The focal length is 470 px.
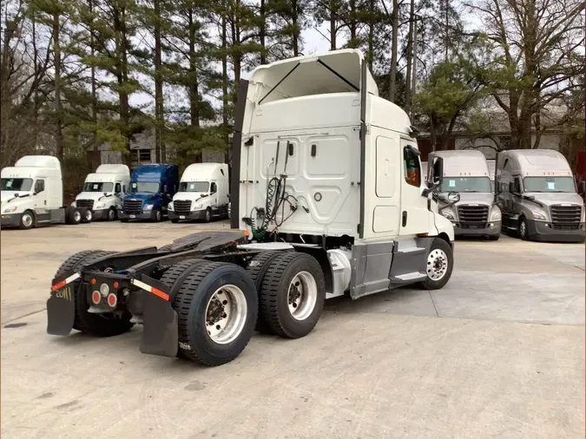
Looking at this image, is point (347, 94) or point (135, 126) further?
point (135, 126)

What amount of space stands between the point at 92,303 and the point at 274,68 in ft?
14.1

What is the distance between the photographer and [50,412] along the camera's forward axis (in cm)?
360

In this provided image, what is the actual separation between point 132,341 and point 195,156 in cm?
2483

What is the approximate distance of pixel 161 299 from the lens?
164 inches

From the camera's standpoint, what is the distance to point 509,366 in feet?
15.0

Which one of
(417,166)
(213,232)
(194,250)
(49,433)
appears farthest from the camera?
(417,166)

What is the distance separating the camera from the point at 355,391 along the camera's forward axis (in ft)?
13.1

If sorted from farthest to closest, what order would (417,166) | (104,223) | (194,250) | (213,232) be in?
(104,223)
(417,166)
(213,232)
(194,250)

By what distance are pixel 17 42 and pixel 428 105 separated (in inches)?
799

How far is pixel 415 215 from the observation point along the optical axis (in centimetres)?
733

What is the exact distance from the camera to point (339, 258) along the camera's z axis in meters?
6.16

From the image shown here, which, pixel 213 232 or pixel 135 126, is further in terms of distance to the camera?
pixel 135 126

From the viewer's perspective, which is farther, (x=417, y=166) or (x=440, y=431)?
(x=417, y=166)

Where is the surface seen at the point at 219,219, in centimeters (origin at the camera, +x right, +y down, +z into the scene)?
(-402, 2, 2581)

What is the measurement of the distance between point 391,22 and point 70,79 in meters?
19.2

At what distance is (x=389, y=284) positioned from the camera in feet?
22.2

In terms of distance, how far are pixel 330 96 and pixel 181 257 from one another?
3160 millimetres

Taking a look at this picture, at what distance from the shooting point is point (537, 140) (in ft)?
79.5

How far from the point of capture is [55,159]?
73.8 feet

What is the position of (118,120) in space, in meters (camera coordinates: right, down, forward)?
(-10.41, -5.93, 28.25)

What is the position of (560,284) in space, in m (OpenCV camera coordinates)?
(4.89, 1.18, 8.66)

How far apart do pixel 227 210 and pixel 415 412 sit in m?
22.8
